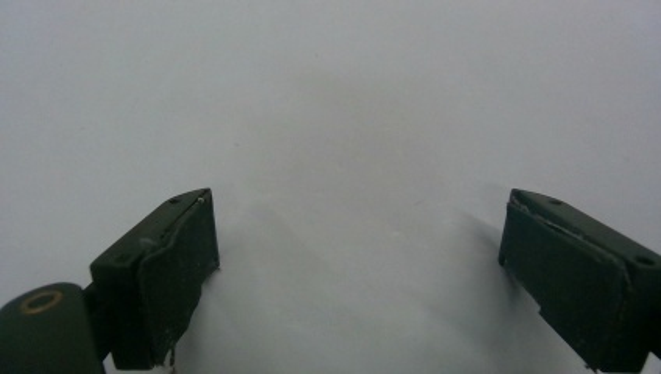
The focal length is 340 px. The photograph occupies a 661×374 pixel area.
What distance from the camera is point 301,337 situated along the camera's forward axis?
4.05 inches

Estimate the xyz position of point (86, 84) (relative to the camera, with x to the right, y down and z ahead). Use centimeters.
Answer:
(-10.1, -4.3, 14.0)

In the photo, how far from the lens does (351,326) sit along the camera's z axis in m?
0.105

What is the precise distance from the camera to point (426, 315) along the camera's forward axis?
10.7 cm

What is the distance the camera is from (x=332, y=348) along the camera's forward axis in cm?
10.2

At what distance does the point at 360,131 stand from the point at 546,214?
0.074 metres

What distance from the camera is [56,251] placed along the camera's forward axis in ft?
0.362

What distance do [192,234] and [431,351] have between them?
0.078m

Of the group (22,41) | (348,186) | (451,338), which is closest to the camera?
(451,338)

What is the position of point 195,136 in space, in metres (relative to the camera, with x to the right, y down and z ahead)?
(-0.052, -0.020, 0.132)

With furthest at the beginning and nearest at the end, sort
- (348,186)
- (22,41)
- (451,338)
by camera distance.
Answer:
(22,41) → (348,186) → (451,338)

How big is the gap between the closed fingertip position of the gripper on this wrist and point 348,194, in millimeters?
13

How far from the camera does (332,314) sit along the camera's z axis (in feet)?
0.348

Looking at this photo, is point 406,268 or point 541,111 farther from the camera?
point 541,111

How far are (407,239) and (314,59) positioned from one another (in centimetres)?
8.9

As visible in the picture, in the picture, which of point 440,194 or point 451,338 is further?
point 440,194

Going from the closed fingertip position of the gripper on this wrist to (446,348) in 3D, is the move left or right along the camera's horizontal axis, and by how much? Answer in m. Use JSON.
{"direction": "right", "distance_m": 0.027}

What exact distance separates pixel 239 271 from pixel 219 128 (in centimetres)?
5.8

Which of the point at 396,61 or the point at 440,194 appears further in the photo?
the point at 396,61

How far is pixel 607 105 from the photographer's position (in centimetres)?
14.6

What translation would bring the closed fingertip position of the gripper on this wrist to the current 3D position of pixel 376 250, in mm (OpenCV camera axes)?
(7, 13, 3)

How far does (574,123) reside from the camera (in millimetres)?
141

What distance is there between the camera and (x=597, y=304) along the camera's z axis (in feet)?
0.206

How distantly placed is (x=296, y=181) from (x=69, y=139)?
0.090 m

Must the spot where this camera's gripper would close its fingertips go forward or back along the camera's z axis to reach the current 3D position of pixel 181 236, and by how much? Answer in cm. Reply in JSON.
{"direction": "back", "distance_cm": 3.9}

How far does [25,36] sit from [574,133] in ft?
0.794

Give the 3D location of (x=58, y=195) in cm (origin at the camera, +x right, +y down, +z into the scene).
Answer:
(-9.6, 0.3, 11.9)
